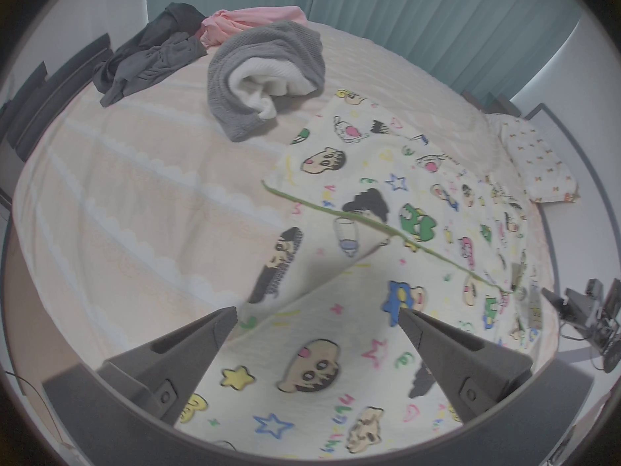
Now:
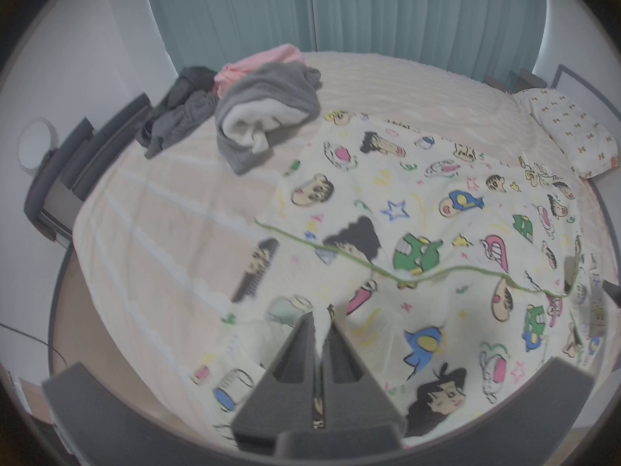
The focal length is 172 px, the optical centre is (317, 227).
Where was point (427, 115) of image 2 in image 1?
[420, 120]
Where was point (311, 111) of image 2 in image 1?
[319, 86]
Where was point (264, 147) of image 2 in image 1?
[273, 114]
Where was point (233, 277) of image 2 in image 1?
[248, 273]
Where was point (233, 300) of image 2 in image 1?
[251, 300]
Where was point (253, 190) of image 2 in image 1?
[257, 164]
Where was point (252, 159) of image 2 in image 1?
[256, 126]
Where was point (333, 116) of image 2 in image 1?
[344, 94]
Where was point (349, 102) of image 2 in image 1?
[352, 86]
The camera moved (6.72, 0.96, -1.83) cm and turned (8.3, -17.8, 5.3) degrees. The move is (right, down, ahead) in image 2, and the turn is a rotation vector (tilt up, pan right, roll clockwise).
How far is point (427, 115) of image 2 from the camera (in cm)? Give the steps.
In image 1: (420, 120)
Lens distortion: too large to triangulate
Depth ≈ 26.3 cm
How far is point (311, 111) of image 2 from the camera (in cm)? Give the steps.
In image 1: (319, 86)
Lens distortion: too large to triangulate
Depth ≈ 26.0 cm
